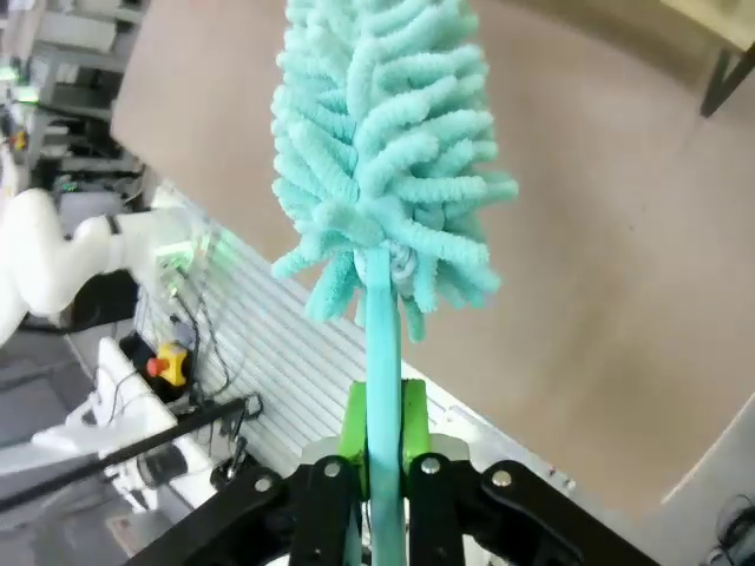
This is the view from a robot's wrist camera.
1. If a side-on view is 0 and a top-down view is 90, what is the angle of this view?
60 degrees
